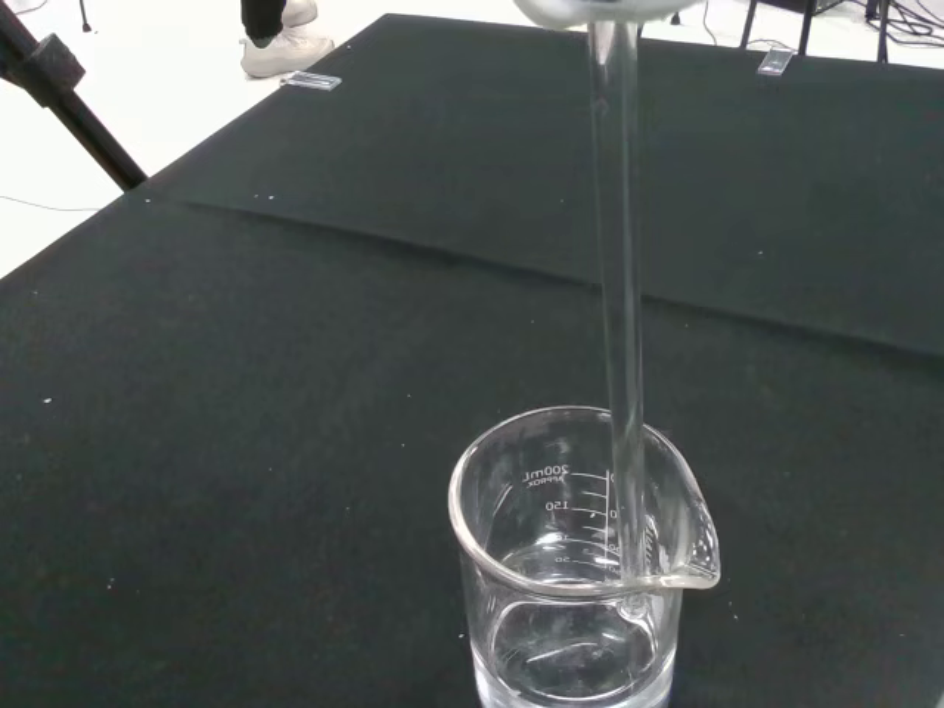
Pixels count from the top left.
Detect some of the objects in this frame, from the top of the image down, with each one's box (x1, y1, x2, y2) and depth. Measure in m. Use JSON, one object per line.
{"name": "black tripod", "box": [0, 0, 146, 190], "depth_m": 0.573}
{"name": "white shoe", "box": [242, 28, 333, 78], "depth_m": 2.563}
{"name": "clear plastic clip", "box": [757, 47, 794, 77], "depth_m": 0.680}
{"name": "clear plastic clip", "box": [280, 71, 342, 91], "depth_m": 0.707}
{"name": "clear glass beaker", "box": [448, 407, 720, 708], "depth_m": 0.254}

